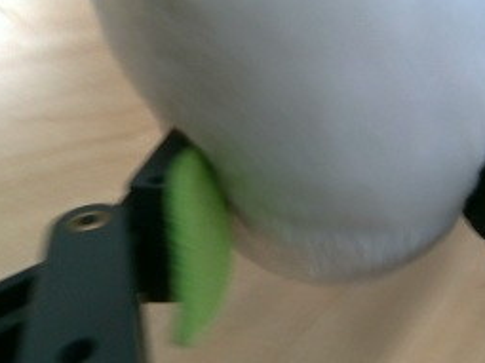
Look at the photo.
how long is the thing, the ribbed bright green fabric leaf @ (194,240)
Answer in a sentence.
The longest visible dimension of the ribbed bright green fabric leaf @ (194,240) is 3.4 centimeters.

